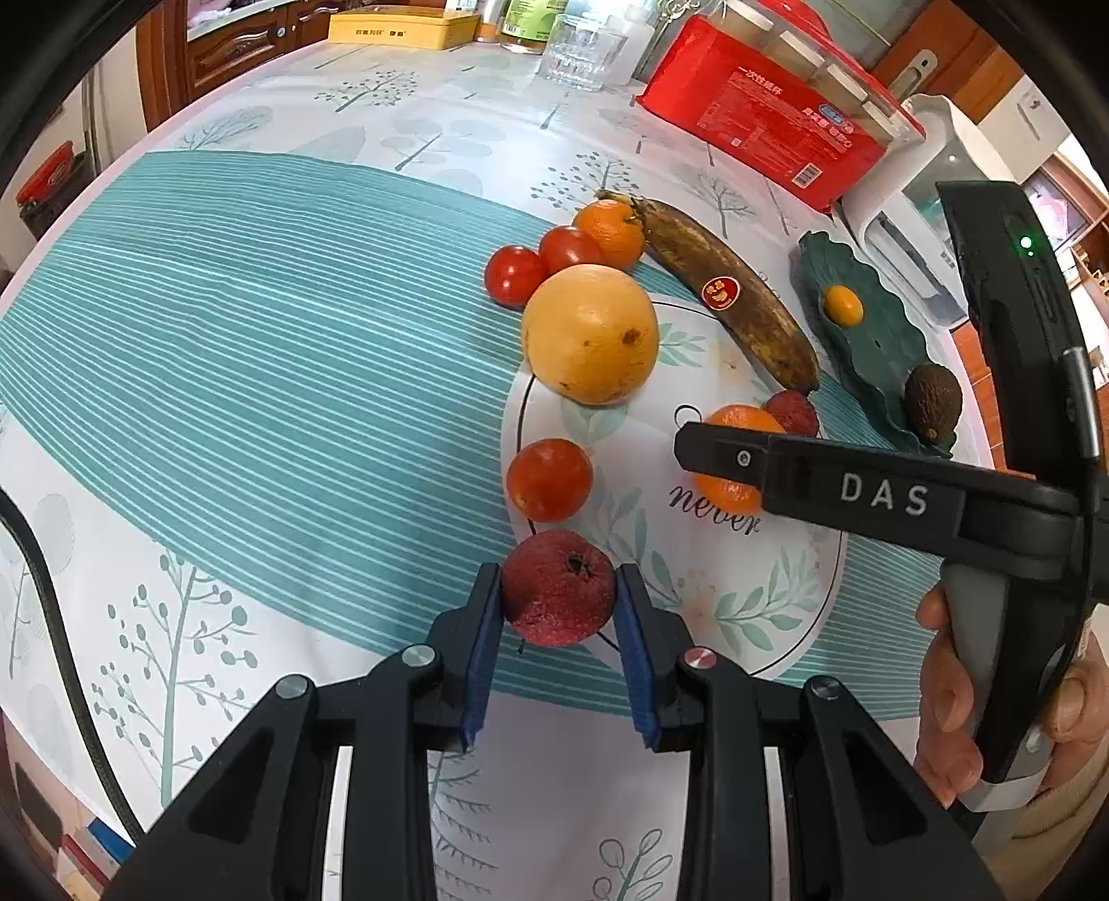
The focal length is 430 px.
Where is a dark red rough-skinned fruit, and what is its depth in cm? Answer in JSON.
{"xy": [556, 580], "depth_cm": 10.6}
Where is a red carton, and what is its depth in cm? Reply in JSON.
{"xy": [798, 142], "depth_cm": 32.2}
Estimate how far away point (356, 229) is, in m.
0.176
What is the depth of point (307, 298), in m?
0.154
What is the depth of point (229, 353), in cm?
13.6
